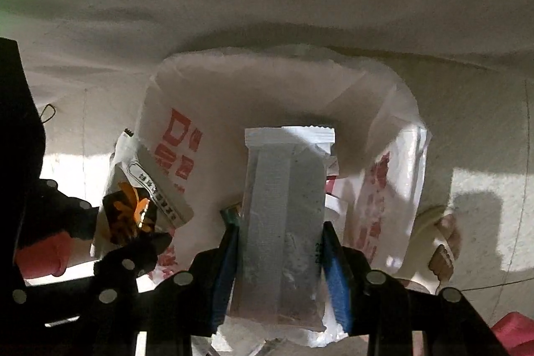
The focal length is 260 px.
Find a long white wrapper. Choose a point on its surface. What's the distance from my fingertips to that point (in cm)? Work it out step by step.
Where the fingertips would meet: pixel (283, 238), depth ≈ 12.9 cm
Long white wrapper: pixel (283, 208), depth ≈ 11.8 cm
Forward = object depth - fingertip depth = 11.8 - 12.9 = -1.1 cm
Right of the fingertips ≈ 0.0 cm
Down from the fingertips ≈ -1.8 cm
Distance = √(forward² + right² + down²) = √((-1.1)² + 0.0² + (-1.8)²) = 2.1 cm
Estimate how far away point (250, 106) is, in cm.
29.2
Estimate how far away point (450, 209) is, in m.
0.34
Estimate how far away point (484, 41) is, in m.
0.11
